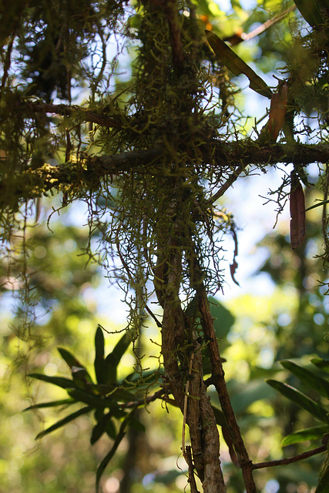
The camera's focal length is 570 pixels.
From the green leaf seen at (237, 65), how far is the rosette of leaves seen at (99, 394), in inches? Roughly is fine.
17 in.
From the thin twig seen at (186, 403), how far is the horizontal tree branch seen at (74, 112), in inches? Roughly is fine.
11 in.
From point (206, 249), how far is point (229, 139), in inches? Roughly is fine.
4 in.
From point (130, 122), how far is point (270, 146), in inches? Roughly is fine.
5 in.
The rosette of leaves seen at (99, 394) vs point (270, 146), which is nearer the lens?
Point (270, 146).
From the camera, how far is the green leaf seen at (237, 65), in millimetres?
601 mm.
